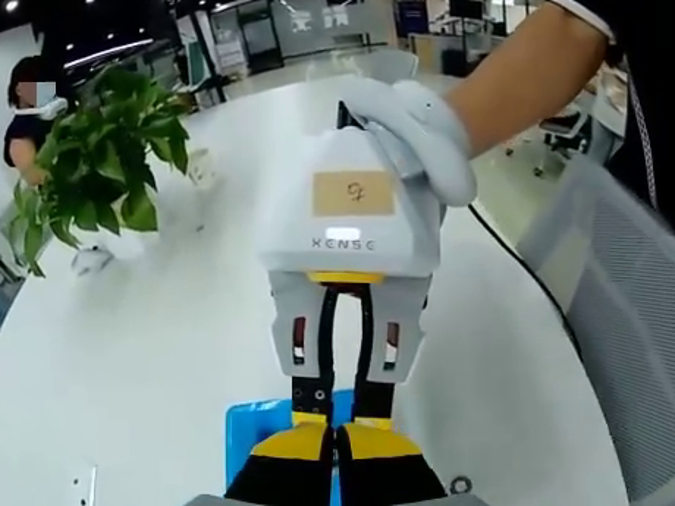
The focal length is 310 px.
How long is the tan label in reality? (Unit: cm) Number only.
2.5

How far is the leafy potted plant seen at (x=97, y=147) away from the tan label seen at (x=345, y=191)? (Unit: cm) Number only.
42.0

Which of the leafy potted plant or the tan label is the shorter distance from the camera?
tan label

